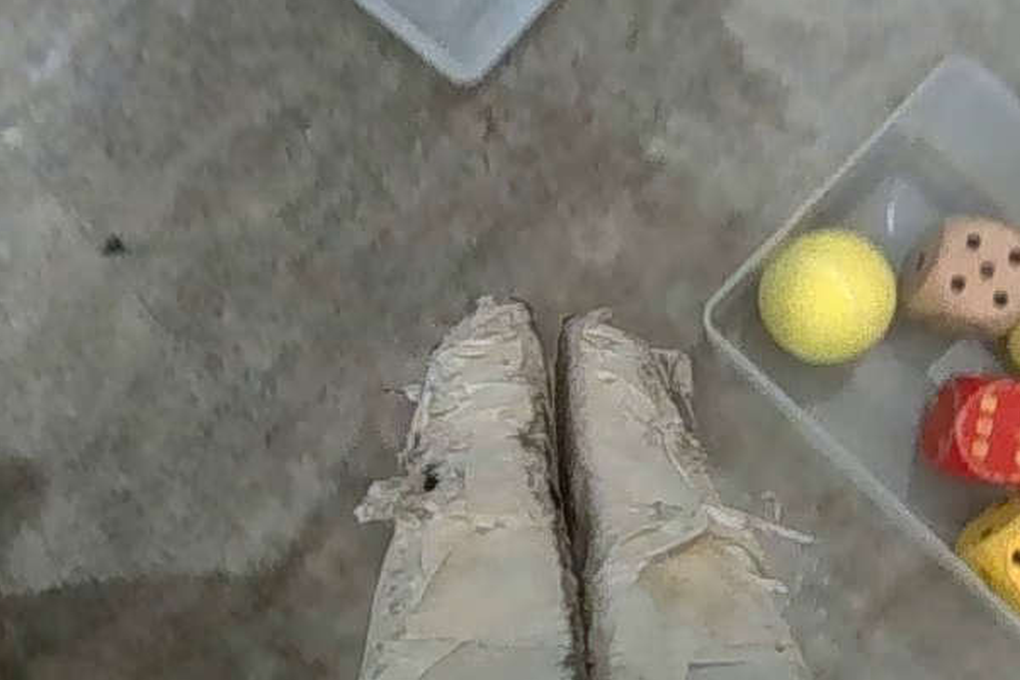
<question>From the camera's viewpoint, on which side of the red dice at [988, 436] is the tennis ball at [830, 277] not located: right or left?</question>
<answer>Right.</answer>
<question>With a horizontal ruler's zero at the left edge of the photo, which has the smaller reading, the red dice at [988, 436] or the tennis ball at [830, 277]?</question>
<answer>The tennis ball.</answer>
